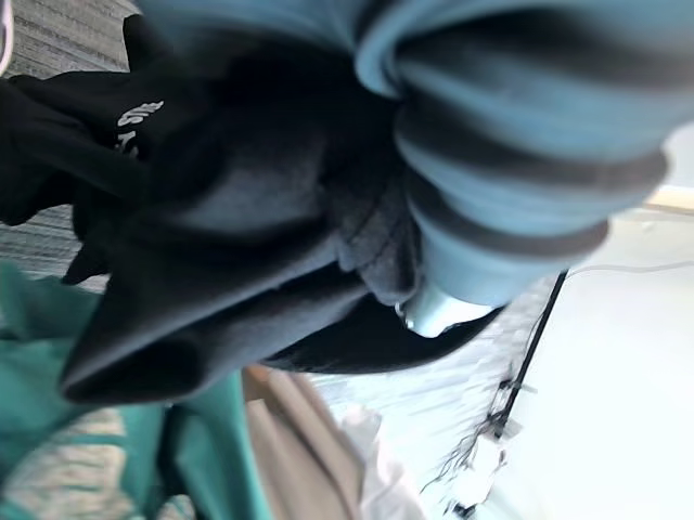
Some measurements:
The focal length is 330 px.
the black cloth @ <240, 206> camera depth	8.0 cm
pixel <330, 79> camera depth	8.9 cm
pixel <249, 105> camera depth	9.1 cm
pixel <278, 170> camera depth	8.8 cm
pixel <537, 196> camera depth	6.2 cm
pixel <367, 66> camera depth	6.2 cm
